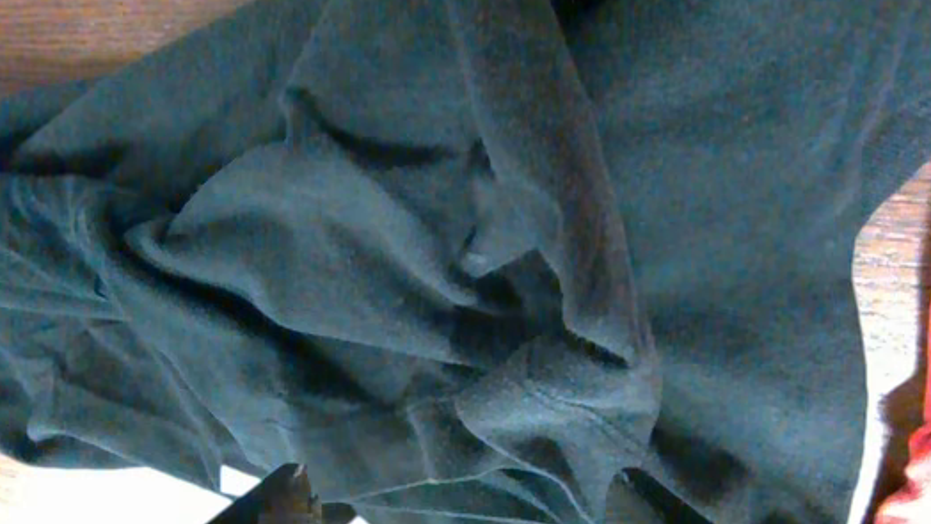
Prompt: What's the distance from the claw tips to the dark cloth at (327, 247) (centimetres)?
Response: About 9.5cm straight-line.

